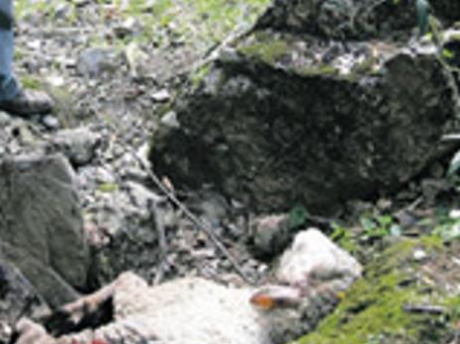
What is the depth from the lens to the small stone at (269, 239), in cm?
409.8
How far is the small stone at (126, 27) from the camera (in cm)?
555.1
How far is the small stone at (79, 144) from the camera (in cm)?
447.7
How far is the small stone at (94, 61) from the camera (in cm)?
525.4
